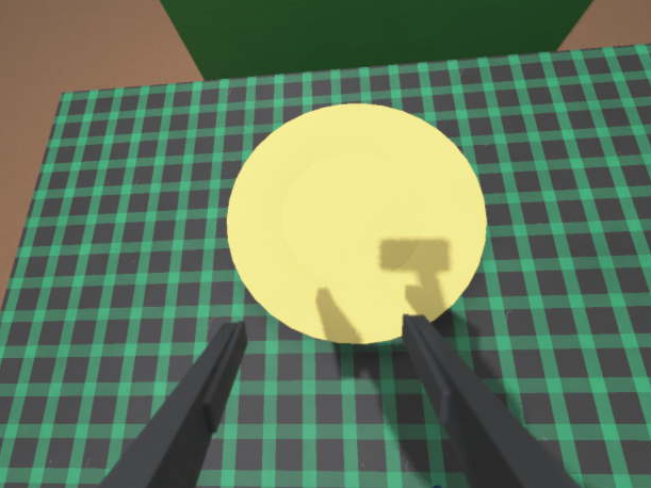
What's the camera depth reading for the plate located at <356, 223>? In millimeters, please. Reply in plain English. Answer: I'd estimate 267 mm.
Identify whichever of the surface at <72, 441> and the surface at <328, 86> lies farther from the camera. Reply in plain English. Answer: The farther one is the surface at <328, 86>.
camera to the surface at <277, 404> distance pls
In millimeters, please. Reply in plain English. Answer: 232 mm, roughly.
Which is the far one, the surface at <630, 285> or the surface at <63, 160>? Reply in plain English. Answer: the surface at <63, 160>
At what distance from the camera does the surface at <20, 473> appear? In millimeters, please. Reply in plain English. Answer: The surface at <20, 473> sits about 230 mm away.
